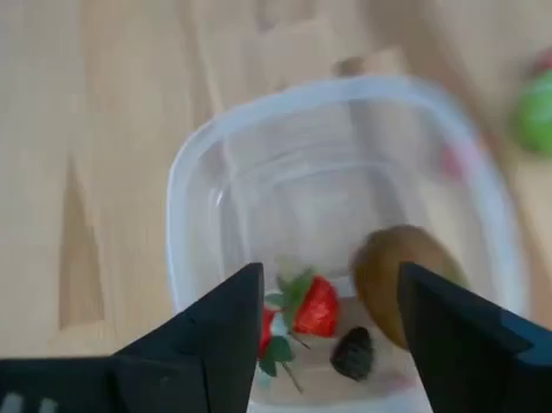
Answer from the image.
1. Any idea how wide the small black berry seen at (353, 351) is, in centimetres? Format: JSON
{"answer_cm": 2.2}
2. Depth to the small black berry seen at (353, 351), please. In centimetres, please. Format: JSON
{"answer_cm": 21.1}
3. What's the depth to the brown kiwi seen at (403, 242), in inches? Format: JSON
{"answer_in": 7.6}
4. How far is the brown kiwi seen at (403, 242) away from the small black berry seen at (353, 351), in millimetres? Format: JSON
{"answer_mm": 68}
